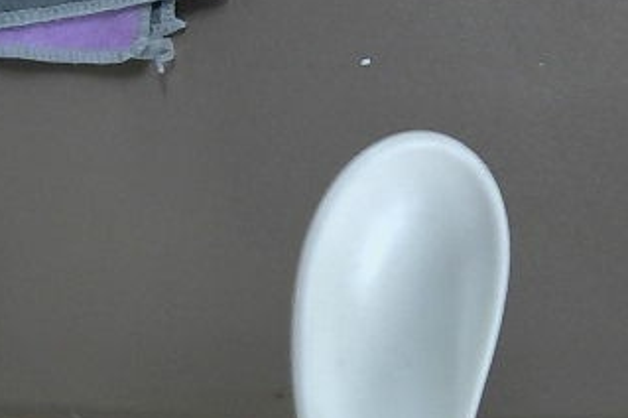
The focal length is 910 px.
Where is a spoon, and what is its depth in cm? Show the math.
Position in the image: (400, 296)
Endpoints: (294, 383), (475, 411)
Span in the image = sqrt((475 - 294)**2 + (411 - 383)**2) = 183 px
Real span ~ 3.0 cm
Depth = focal length * real span / span in the image = 910 * 3.0 / 183 = 14.9 cm
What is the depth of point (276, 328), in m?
0.323
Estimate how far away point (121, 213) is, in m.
0.337
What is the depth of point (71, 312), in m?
0.335
